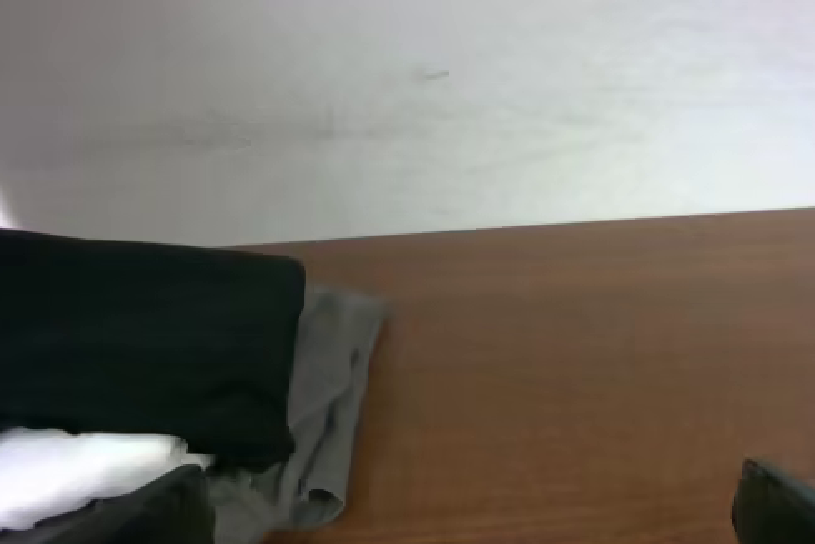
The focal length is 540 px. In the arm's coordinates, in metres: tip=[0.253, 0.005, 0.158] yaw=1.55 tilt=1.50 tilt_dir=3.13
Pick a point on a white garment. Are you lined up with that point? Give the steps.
White garment: at (37, 473)
Spot straight below the gripper: below the picture
Gap right in the picture ~ -0.203 m
Gap up in the picture ~ 0.102 m
Picture right, in the arm's axes = (cos(yaw), sin(yaw)) = (cos(1.55), sin(1.55)) = (0.021, 1.000)
Picture up, in the arm's axes = (-sin(yaw), cos(yaw)) = (-1.000, 0.021)
Move = gap right * picture right + gap up * picture up = -0.203 * (0.021, 1.000) + 0.102 * (-1.000, 0.021) = (-0.106, -0.201) m
New position = tip + move = (0.253, 0.005) + (-0.106, -0.201) = (0.147, -0.196) m
Distance to move = sqrt((-0.106)**2 + (-0.201)**2) = 0.227 m
Lined up (within 0.02 m)? 0.227 >= 0.02, so no
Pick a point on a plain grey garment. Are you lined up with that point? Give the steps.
Plain grey garment: at (288, 498)
Spot straight below the gripper: below the picture
Gap right in the picture ~ -0.107 m
Gap up in the picture ~ 0.122 m
Picture right, in the arm's axes = (cos(yaw), sin(yaw)) = (cos(1.55), sin(1.55)) = (0.021, 1.000)
Picture up, in the arm's axes = (-sin(yaw), cos(yaw)) = (-1.000, 0.021)
Move = gap right * picture right + gap up * picture up = -0.107 * (0.021, 1.000) + 0.122 * (-1.000, 0.021) = (-0.124, -0.104) m
New position = tip + move = (0.253, 0.005) + (-0.124, -0.104) = (0.129, -0.099) m
Distance to move = sqrt((-0.124)**2 + (-0.104)**2) = 0.162 m
Lined up (within 0.02 m)? 0.162 >= 0.02, so no
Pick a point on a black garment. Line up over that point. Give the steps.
Black garment: at (115, 335)
Spot straight below the gripper: below the picture
Gap right in the picture ~ -0.192 m
Gap up in the picture ~ 0.165 m
Picture right, in the arm's axes = (cos(yaw), sin(yaw)) = (cos(1.55), sin(1.55)) = (0.021, 1.000)
Picture up, in the arm's axes = (-sin(yaw), cos(yaw)) = (-1.000, 0.021)
Move = gap right * picture right + gap up * picture up = -0.192 * (0.021, 1.000) + 0.165 * (-1.000, 0.021) = (-0.169, -0.189) m
New position = tip + move = (0.253, 0.005) + (-0.169, -0.189) = (0.084, -0.184) m
Distance to move = sqrt((-0.169)**2 + (-0.189)**2) = 0.254 m
Already lined up (within 0.02 m)? 0.254 >= 0.02, so no
